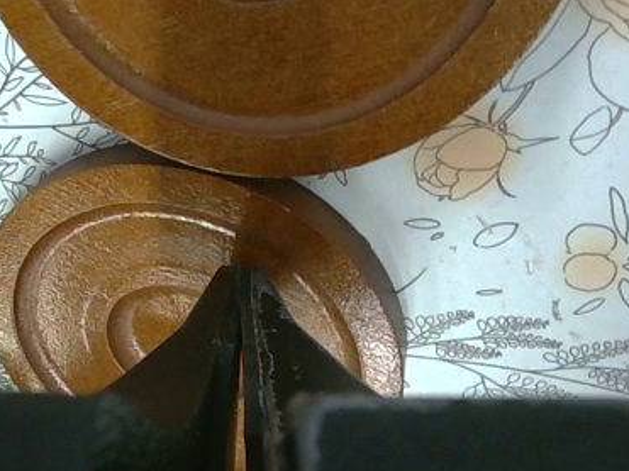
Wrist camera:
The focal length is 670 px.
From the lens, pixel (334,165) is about 129 millimeters away.
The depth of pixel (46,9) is 119 millimeters.
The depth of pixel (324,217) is 143 millimeters.
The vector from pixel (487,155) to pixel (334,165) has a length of 31 millimeters.
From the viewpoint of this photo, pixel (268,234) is 142 millimeters away.
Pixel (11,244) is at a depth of 155 millimeters.
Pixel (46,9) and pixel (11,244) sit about 62 millimeters from each other.
